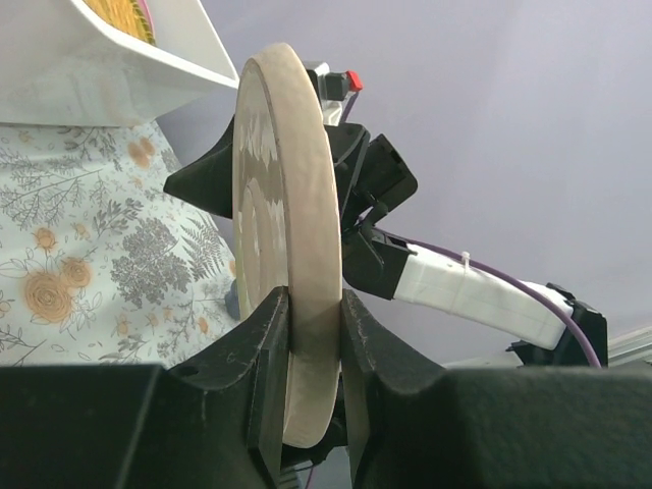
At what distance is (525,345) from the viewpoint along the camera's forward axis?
46.2 centimetres

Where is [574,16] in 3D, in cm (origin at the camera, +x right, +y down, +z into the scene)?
(38.0, -34.4, 58.6)

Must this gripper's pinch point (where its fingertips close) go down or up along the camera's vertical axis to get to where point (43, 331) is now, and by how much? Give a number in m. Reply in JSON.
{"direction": "down", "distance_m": 0.047}

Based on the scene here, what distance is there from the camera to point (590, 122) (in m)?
0.63

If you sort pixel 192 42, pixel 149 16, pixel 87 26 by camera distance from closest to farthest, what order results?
pixel 87 26, pixel 149 16, pixel 192 42

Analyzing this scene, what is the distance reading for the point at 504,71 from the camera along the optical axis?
0.62 meters

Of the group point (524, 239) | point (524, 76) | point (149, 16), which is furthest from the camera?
point (524, 239)

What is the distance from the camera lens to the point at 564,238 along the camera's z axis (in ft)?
2.25

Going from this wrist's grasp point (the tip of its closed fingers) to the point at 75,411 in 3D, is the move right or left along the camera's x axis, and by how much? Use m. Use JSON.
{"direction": "left", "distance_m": 0.018}

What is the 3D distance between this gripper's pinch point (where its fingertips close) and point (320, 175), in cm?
5.0

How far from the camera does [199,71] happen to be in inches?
15.26

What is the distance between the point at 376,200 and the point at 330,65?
0.33 m

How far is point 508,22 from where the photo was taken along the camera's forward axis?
0.60 metres

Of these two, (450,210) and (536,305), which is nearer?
(536,305)

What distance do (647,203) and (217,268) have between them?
714mm

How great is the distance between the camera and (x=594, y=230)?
0.68 m

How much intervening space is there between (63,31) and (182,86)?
18.5cm

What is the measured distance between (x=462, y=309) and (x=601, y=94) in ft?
1.50

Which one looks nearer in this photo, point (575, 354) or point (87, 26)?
point (87, 26)

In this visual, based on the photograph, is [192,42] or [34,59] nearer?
[34,59]

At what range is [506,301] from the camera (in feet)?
1.38

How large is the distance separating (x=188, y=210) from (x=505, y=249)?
1.768ft

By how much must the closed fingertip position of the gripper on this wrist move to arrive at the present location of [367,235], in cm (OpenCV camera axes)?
(5.2, -3.1, 26.5)

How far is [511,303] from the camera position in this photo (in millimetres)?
420

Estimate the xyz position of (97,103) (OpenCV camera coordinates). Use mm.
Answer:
(-209, -137, 374)

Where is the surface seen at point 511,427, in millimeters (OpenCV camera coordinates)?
(15, 14, 31)

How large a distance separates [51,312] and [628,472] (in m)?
0.38
